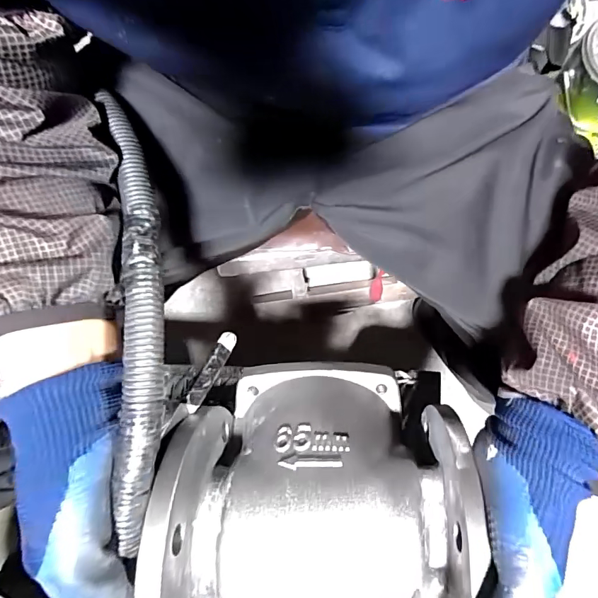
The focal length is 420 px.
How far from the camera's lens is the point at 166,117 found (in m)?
0.34

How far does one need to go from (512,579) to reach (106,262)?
0.899 feet

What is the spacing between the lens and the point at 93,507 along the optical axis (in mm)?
224

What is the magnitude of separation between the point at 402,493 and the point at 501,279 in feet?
0.53

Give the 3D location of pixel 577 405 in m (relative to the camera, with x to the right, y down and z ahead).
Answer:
(0.137, 0.053, 0.186)

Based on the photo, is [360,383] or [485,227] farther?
[360,383]

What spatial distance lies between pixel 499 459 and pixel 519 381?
4.5cm

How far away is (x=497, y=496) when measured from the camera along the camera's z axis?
0.21 meters

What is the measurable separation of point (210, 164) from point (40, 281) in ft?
0.53

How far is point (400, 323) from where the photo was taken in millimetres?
670

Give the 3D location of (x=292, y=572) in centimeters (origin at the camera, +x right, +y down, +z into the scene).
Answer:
(-0.2, 17.1, 25.2)

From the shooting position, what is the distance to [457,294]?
0.29 m

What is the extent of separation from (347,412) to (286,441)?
0.06 metres

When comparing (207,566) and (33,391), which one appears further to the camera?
(207,566)

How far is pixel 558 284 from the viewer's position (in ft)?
0.78

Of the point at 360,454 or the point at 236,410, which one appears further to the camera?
the point at 236,410

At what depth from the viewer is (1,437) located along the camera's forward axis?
350 mm

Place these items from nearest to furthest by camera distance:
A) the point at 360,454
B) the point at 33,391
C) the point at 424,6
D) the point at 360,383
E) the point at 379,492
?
the point at 424,6 → the point at 33,391 → the point at 379,492 → the point at 360,454 → the point at 360,383

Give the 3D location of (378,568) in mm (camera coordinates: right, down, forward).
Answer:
(50, 168, 244)

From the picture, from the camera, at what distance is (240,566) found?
0.838 feet

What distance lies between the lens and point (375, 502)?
0.842 ft

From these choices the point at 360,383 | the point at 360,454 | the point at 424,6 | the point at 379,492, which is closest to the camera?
the point at 424,6
